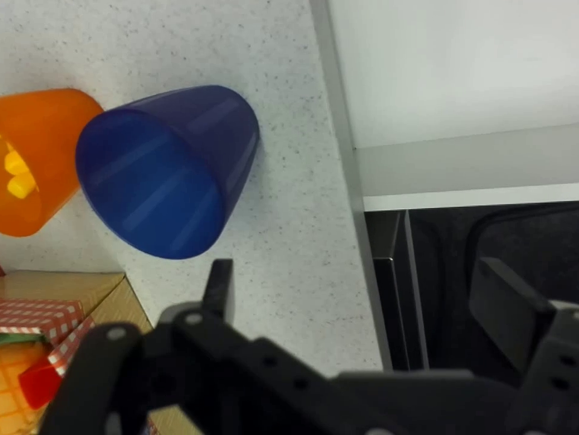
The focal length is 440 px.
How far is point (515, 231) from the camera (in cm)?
107.9
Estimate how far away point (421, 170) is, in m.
0.324
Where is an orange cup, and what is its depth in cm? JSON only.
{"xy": [35, 121], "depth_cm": 23.3}
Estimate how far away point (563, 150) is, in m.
0.294
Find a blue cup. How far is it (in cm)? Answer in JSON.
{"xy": [167, 147], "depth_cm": 25.7}
